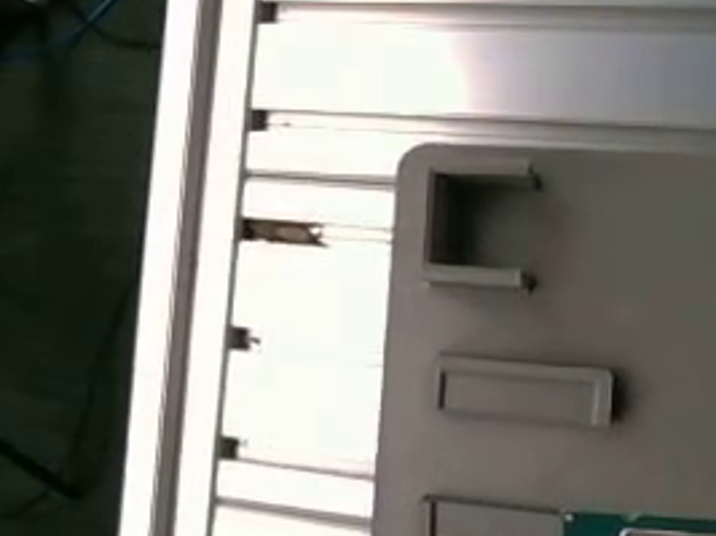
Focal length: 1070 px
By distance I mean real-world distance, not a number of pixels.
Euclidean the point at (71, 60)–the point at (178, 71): 88.2 centimetres.
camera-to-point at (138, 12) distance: 118.1 centimetres.
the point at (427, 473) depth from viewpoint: 34.1 centimetres.
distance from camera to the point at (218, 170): 37.2 centimetres.
